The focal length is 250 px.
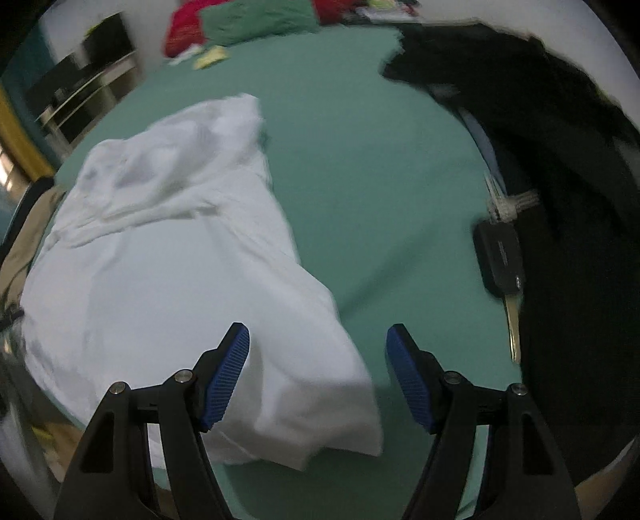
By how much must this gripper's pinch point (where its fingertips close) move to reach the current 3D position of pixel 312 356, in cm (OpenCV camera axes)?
(-0.5, 1.4, 0.1)

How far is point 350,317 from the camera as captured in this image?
139 mm

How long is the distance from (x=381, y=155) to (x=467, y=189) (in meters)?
0.08

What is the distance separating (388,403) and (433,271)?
8.4 centimetres

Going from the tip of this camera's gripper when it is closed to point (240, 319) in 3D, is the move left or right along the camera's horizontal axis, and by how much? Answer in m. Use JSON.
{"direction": "left", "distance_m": 0.050}

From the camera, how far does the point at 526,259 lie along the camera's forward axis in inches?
4.94

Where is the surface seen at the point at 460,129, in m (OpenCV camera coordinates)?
(0.160, -0.153, 0.213)

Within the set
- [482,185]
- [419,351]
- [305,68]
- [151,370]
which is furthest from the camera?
[305,68]

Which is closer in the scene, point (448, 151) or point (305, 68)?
point (448, 151)

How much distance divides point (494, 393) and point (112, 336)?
0.820 feet

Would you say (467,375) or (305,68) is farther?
(305,68)

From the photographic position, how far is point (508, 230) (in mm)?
135

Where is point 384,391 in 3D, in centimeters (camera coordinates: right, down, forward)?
(3.5, 6.9, 11.8)

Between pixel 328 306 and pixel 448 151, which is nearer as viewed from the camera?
pixel 328 306

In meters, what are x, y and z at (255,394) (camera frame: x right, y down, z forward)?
(-0.036, 0.074, 0.123)

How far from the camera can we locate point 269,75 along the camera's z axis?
1.146 feet

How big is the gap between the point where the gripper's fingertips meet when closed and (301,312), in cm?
1.9

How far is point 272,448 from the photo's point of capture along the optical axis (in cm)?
10.8

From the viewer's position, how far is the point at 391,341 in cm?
11.2

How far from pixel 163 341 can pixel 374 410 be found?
0.14 metres

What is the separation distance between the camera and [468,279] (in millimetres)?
138

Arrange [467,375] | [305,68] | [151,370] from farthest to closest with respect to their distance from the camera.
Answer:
[305,68] > [151,370] > [467,375]

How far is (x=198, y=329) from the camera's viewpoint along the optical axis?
145 mm

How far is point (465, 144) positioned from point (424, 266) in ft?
0.52

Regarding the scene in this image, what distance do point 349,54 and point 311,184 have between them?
0.43 m

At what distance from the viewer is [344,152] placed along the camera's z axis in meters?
0.21

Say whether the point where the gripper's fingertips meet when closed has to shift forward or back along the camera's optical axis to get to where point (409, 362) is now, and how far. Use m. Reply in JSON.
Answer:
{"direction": "back", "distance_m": 0.044}
